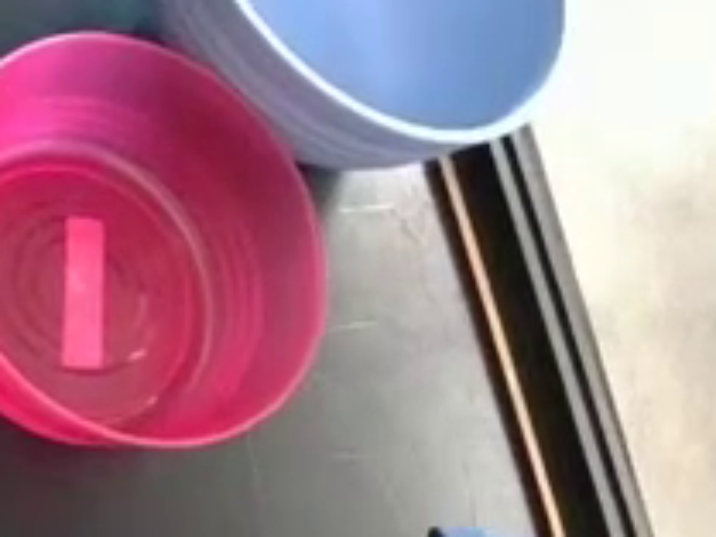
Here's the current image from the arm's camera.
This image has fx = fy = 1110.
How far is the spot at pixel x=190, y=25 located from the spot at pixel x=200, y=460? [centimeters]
12.9 cm.

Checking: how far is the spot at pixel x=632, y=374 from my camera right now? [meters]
1.920 m.

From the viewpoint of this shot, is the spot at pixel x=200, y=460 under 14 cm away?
No.

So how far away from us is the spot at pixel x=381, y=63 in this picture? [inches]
16.3 in.

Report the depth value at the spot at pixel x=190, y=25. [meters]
0.335 m.

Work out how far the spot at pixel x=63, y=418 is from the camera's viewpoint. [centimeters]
26.6 cm.

